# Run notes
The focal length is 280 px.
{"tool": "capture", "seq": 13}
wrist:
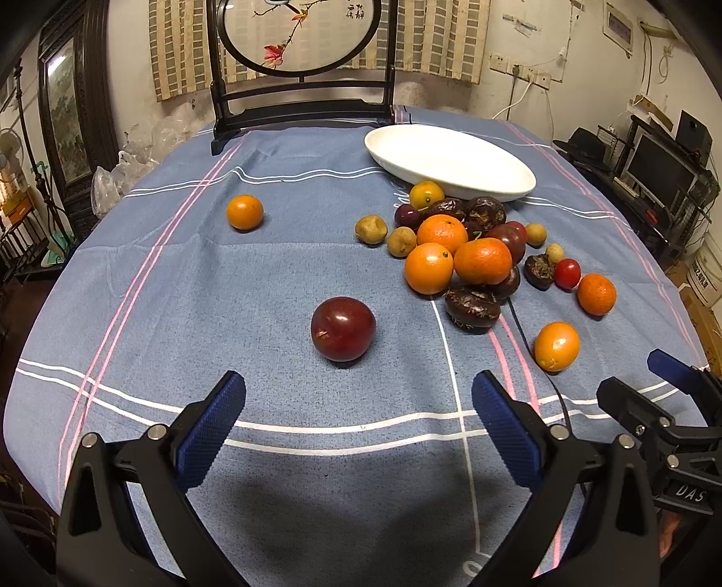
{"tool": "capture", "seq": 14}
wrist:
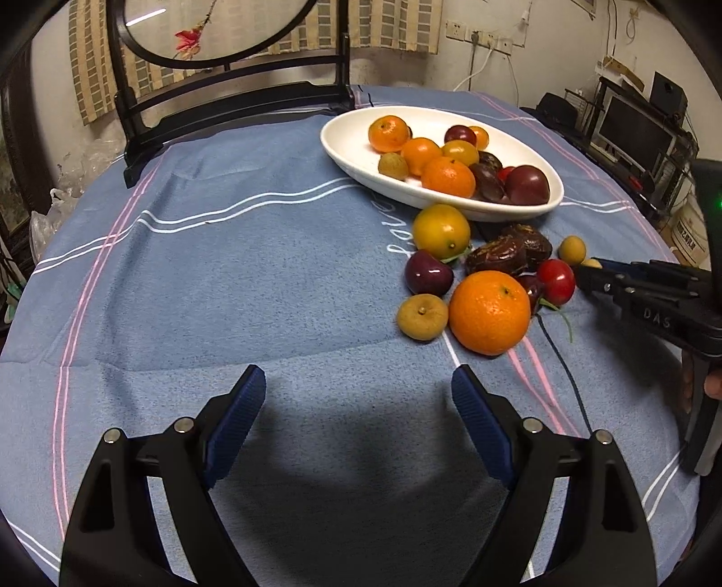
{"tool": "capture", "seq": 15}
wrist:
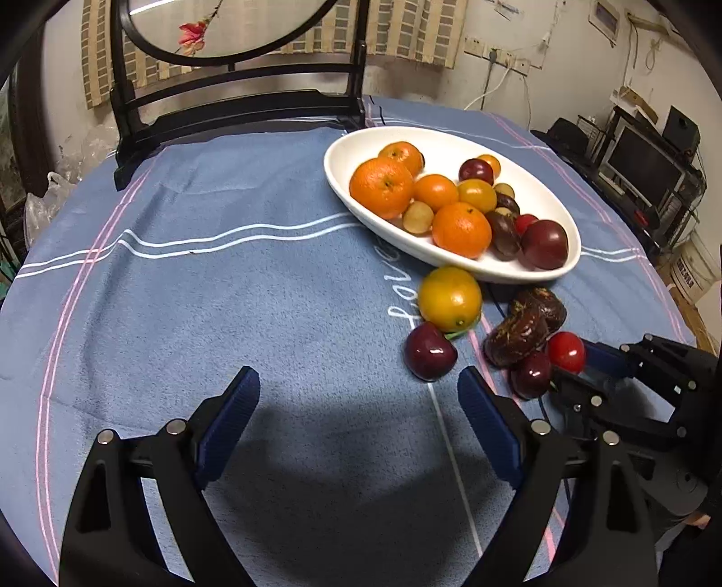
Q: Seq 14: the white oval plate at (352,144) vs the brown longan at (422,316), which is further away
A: the white oval plate
